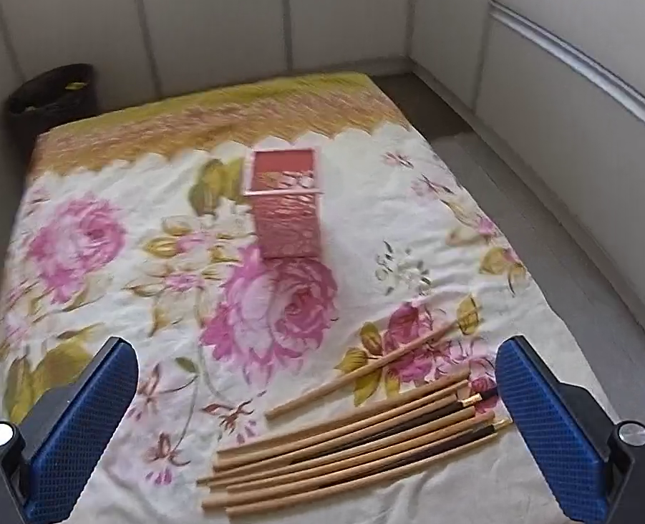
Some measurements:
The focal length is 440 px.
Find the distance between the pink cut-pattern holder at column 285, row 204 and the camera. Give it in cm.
43.7 centimetres

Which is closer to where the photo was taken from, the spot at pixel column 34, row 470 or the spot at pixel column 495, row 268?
The spot at pixel column 34, row 470

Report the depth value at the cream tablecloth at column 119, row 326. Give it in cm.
43.8 centimetres

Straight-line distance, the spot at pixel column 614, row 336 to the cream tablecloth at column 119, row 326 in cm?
87.9 centimetres

